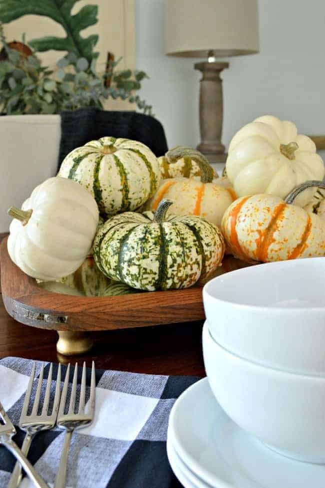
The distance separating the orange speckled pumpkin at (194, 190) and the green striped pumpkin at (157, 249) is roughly 5.7 in.
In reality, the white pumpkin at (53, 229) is 3.3 in wide.
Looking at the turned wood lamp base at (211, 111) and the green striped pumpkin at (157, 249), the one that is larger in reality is the turned wood lamp base.
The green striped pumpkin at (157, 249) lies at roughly 28.4 in from the camera.
